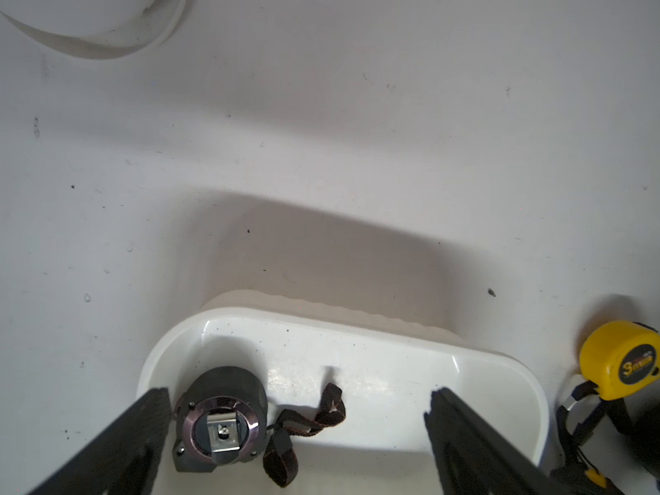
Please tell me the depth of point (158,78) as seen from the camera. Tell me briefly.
About 172 millimetres from the camera.
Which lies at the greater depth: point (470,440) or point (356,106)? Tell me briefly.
That's point (356,106).
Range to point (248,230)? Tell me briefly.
Close to 200 millimetres.
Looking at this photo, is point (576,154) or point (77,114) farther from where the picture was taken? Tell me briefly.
Point (576,154) sits farther back.
